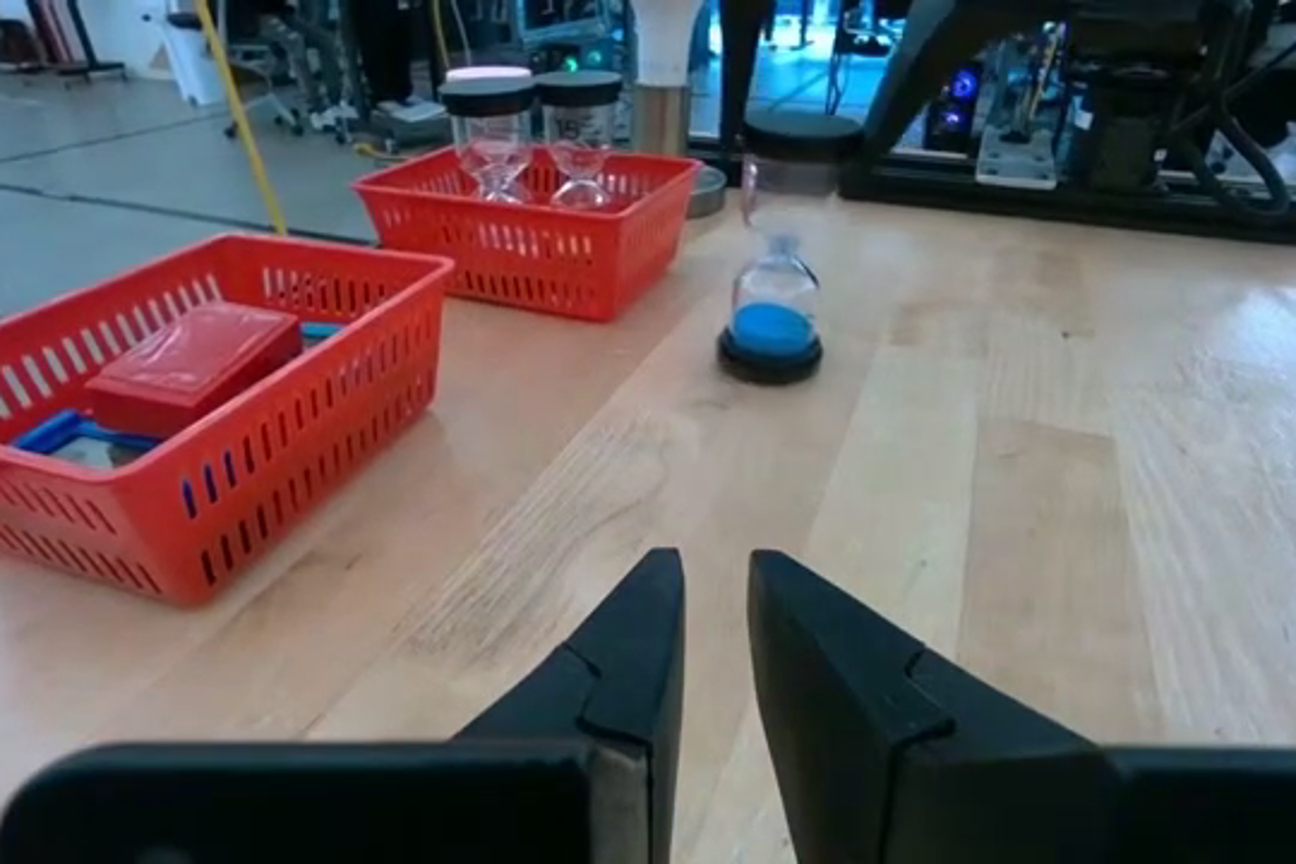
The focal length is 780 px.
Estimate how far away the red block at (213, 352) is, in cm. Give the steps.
Actual span ≈ 6.3 cm
Endpoints: (103, 423), (275, 313)
Span in the image = √((275 - 103)² + (423 - 313)²) = 204 px
Distance from the camera = focal length × actual span / span in the image = 780 × 6.3 / 204 = 24.1 cm
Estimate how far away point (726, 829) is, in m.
0.159
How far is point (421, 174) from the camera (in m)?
0.418
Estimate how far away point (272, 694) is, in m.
0.188
